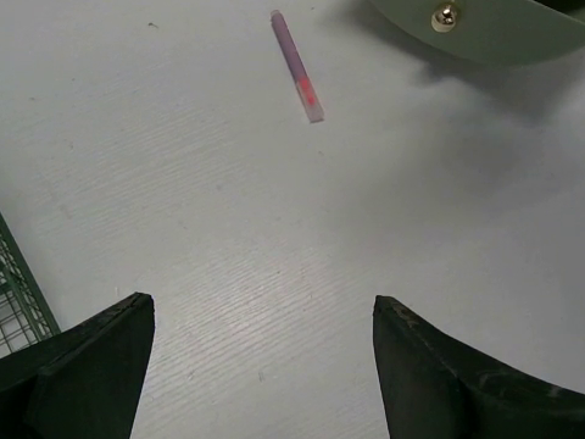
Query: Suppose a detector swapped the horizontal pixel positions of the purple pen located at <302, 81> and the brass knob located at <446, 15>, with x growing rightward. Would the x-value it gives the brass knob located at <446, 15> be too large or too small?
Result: too small
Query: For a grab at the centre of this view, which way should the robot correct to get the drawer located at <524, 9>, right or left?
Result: right
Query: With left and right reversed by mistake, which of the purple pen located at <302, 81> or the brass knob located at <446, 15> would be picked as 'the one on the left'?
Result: the brass knob
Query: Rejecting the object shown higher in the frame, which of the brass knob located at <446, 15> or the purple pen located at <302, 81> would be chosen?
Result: the purple pen
